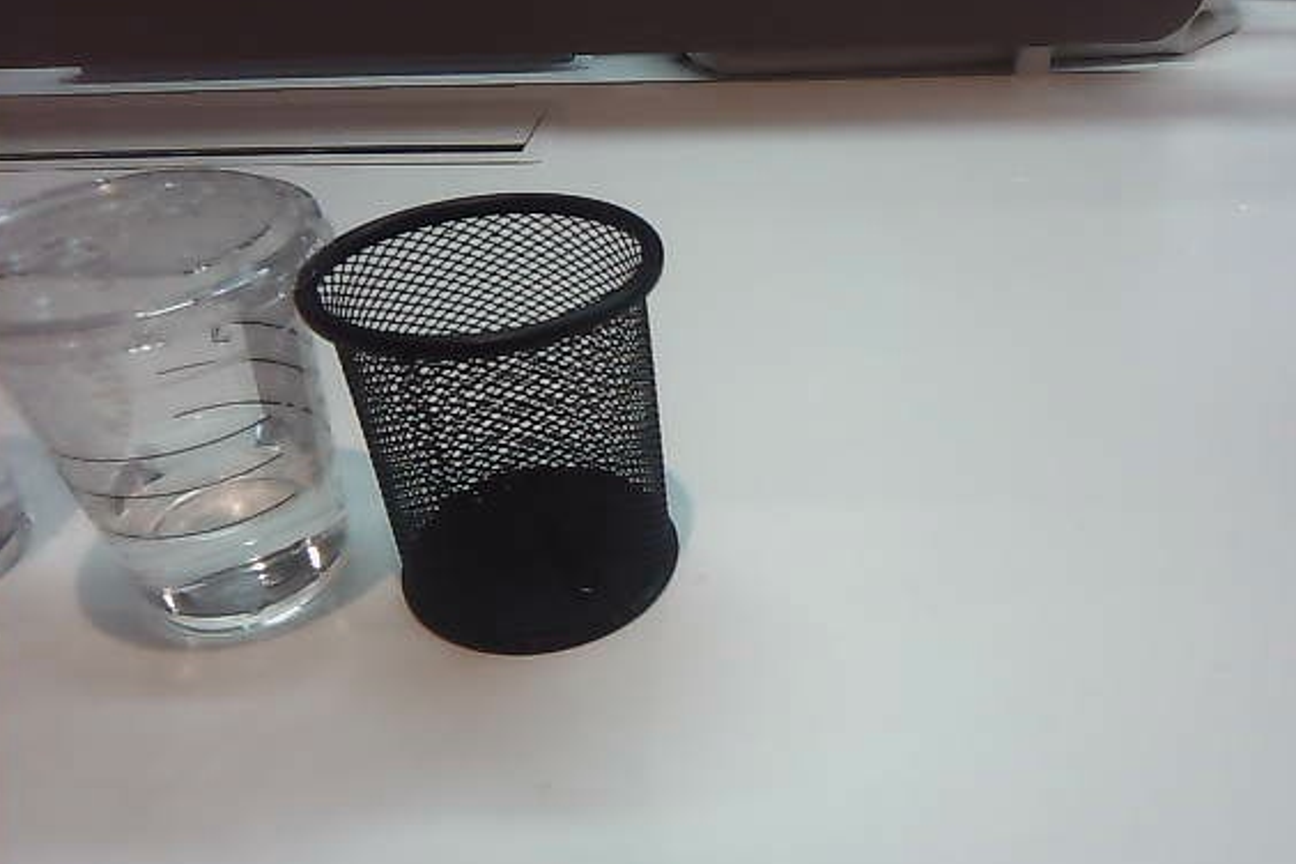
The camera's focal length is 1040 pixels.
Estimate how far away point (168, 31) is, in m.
0.713
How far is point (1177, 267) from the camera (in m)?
0.469
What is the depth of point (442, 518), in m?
0.268
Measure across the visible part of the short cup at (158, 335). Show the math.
Actual size ≈ 12.6 cm
Opposite edges: (149, 170), (176, 633)
Size in the image = √((176 - 149)² + (633 - 170)²) = 464 px
